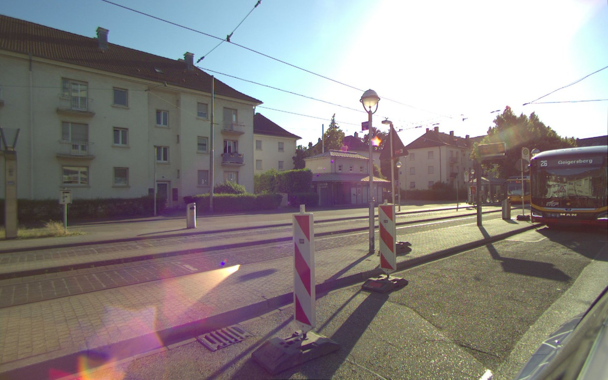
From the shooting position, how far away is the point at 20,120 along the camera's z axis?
19.9m

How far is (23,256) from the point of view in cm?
814

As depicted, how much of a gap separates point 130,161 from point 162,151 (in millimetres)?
4314

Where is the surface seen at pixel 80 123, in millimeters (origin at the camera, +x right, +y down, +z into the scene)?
(-15422, -4277, 22056)

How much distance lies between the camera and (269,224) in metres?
14.7

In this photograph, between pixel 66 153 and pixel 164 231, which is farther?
pixel 66 153

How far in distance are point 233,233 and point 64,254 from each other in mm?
5351

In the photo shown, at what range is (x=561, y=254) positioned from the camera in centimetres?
748

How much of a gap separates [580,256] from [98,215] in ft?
72.7

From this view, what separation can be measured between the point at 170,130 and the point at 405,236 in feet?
74.6

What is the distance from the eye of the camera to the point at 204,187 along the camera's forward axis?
27.8m

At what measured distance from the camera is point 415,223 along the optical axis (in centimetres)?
1482

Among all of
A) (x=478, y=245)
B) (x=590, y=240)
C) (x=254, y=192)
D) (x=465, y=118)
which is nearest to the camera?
(x=478, y=245)

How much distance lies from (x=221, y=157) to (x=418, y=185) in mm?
47725

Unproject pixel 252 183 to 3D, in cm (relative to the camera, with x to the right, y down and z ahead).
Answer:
(-470, -26, 3109)

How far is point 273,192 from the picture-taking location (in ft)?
109

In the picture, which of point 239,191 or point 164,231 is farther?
point 239,191

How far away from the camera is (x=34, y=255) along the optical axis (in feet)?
27.0

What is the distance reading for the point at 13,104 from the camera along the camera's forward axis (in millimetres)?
19658

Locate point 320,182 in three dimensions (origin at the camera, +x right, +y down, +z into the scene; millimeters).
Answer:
(2267, -358, 33995)

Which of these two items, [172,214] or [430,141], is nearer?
[172,214]

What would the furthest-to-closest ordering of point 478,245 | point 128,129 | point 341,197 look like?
point 341,197 > point 128,129 > point 478,245

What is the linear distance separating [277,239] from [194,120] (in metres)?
20.5
